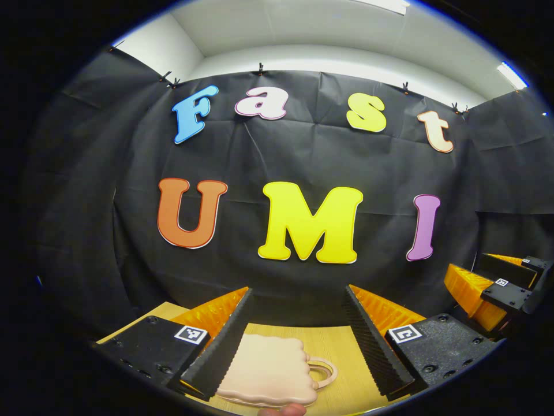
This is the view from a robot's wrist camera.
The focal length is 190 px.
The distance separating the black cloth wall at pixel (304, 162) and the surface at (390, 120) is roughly 43 centimetres.
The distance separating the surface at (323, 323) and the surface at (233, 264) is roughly 41 centimetres.
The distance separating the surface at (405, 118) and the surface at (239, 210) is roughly 79 centimetres.
